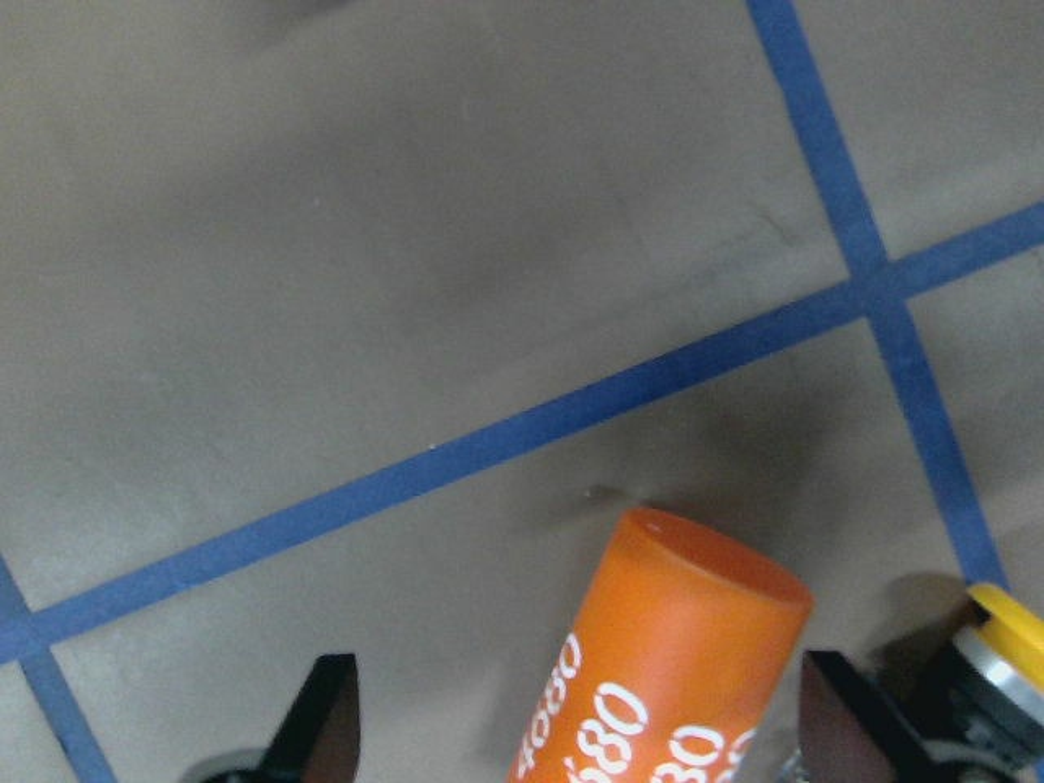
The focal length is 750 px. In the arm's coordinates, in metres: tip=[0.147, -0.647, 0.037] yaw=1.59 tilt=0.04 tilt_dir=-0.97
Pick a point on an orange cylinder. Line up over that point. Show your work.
Orange cylinder: at (690, 620)
Spot straight below the gripper: (584, 665)
Gap right in the picture ≈ 0.020 m
Gap up in the picture ≈ 0.014 m
Picture right, in the arm's axes = (cos(yaw), sin(yaw)) = (cos(1.59), sin(1.59)) = (-0.019, 1.000)
Picture up, in the arm's axes = (-sin(yaw), cos(yaw)) = (-1.000, -0.019)
Move = gap right × picture right + gap up × picture up = 0.020 × (-0.019, 1.000) + 0.014 × (-1.000, -0.019) = (-0.014, 0.020) m
Target = tip + move = (0.147, -0.647) + (-0.014, 0.020) = (0.133, -0.627) m
Distance to move = √((-0.014)² + 0.020²) = 0.024 m
Lined up before the move (within 0.02 m)? 0.024 ≥ 0.02, so no
